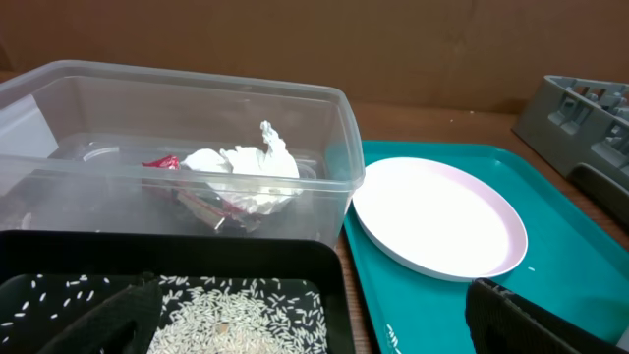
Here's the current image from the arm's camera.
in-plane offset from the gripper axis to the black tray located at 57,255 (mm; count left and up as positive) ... [+198, -88]
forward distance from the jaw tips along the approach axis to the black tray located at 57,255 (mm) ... 121
